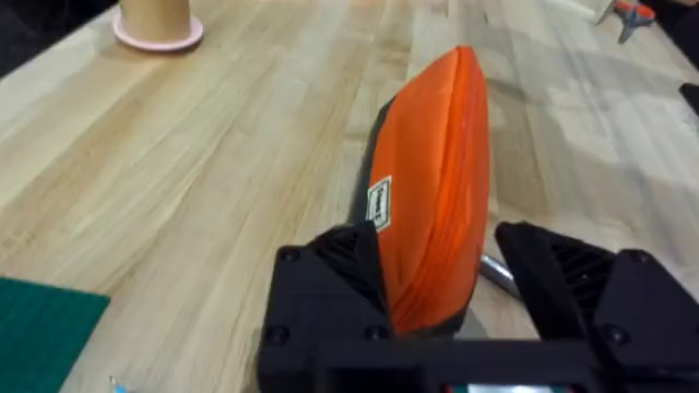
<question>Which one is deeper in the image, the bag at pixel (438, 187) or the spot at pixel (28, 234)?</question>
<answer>The spot at pixel (28, 234)</answer>
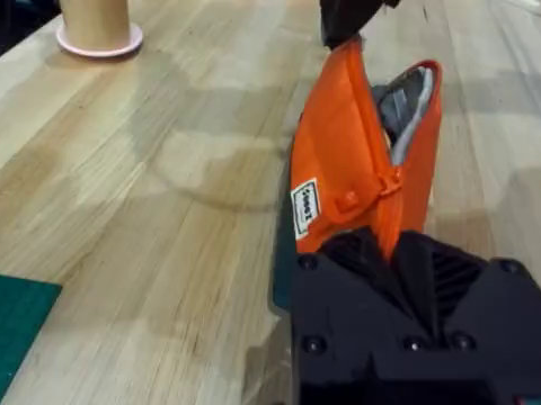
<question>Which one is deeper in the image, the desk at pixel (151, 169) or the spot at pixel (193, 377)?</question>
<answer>The desk at pixel (151, 169)</answer>
